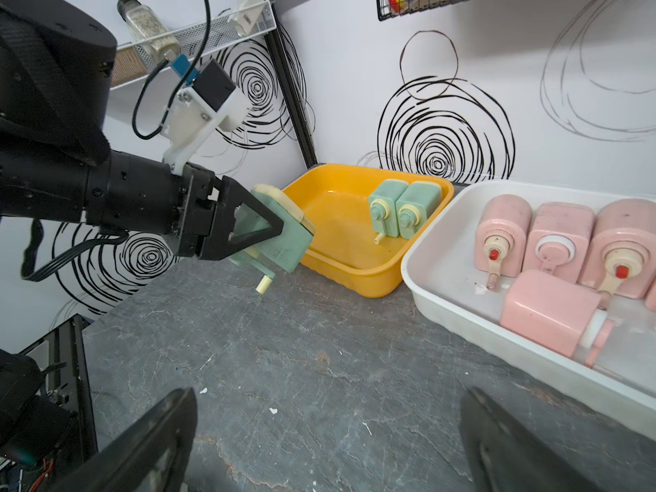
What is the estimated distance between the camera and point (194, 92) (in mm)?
215

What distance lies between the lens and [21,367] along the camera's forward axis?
0.338 metres

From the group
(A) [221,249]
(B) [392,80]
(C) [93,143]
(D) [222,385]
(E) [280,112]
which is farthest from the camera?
(E) [280,112]

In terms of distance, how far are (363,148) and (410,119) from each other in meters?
0.164

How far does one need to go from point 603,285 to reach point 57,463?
69.4cm

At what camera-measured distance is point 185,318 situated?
506 millimetres

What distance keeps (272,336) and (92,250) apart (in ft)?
1.628

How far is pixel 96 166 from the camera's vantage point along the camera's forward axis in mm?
185

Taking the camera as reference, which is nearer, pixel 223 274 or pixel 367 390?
pixel 367 390

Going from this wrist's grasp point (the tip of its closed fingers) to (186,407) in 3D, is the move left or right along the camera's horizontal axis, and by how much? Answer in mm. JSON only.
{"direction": "left", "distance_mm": 46}

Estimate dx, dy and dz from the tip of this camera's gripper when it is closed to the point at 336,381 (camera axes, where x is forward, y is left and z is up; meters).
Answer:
(0.246, -0.010, -0.107)

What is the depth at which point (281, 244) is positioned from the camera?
288mm

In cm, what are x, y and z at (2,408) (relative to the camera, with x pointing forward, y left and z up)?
(30.7, 36.7, -17.1)

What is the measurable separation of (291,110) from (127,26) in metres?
0.419

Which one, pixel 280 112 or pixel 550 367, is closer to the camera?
pixel 550 367

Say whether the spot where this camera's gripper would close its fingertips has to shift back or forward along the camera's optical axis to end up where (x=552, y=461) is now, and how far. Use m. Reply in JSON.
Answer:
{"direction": "back", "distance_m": 0.033}

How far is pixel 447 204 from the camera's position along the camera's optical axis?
42.1cm

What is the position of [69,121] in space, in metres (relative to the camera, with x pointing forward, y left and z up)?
(0.155, 0.148, 0.066)

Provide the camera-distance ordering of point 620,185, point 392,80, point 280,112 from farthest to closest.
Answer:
point 280,112 > point 392,80 > point 620,185

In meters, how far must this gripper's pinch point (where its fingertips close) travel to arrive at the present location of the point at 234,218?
0.175

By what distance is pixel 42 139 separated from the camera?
157 mm

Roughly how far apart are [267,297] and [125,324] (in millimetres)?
309

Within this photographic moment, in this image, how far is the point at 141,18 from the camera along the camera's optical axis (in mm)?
512

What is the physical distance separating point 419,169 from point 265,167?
17.79 inches

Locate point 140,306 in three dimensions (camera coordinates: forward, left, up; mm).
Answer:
(576, 397, -119)

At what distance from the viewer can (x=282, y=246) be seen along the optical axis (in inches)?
11.40
